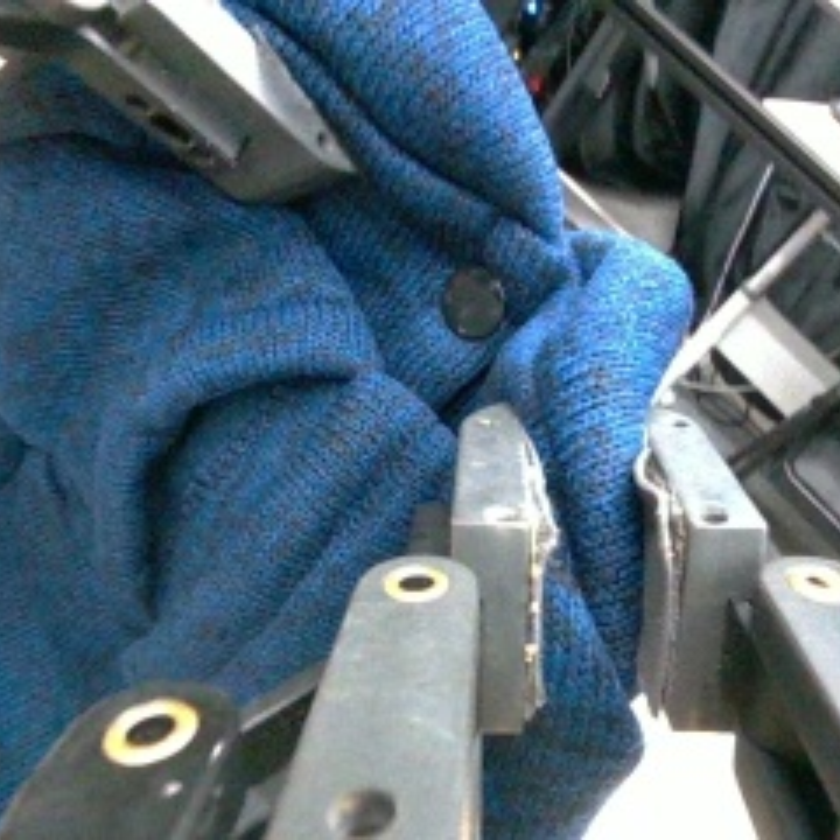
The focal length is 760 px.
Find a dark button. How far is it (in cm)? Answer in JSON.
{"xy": [474, 306], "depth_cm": 13.5}
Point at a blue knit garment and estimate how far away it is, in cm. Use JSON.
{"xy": [155, 446], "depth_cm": 11.2}
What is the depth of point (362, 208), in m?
0.134
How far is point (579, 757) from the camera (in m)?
0.085
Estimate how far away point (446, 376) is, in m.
0.135
